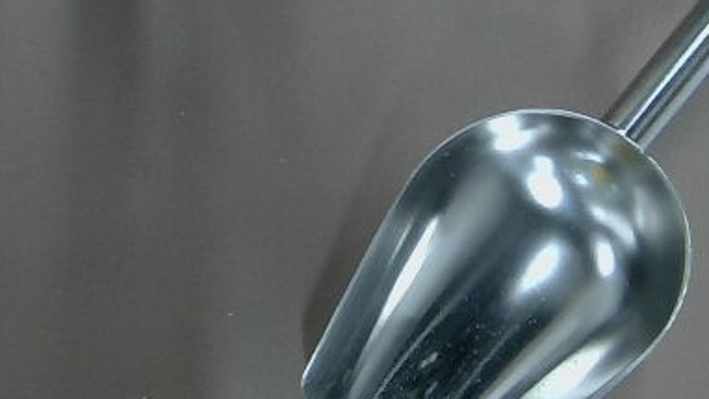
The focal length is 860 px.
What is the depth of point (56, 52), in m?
0.33
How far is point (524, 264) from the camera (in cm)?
30.0
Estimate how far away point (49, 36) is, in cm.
33.0
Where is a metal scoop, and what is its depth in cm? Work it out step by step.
Position in the image: (518, 281)
Edges: (509, 113), (683, 288)
Span in pixels = √((683 − 509)² + (288 − 113)²) = 247 px
Actual span ≈ 8.1 cm
Distance from the camera = focal length × actual span ÷ span in pixels = 860 × 8.1 ÷ 247 = 28.2 cm
